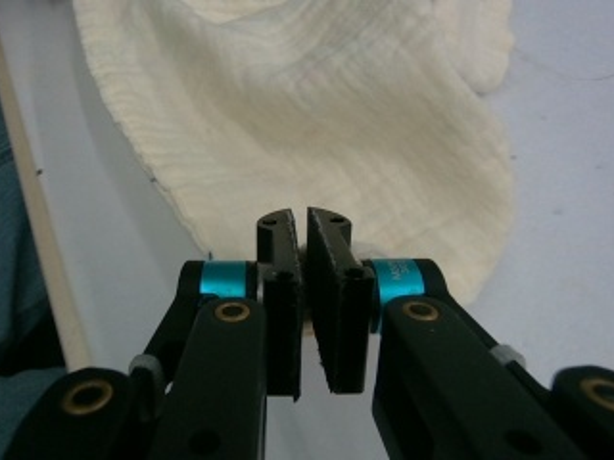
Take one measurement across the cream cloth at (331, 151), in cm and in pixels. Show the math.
Actual size ≈ 14.9 cm
Edge pixels: (137, 151), (505, 151)
Size in the image = 505 − 137 = 368 px
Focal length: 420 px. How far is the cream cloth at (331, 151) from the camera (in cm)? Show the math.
Depth = focal length × actual size / size in the image = 420 × 14.9 / 368 = 17.0 cm
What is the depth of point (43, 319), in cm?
31.8
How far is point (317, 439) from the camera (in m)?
0.125
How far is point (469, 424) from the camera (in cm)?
4.8
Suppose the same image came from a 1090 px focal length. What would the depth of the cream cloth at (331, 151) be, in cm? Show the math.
Depth = focal length × actual size / size in the image = 1090 × 14.9 / 368 = 44.1 cm
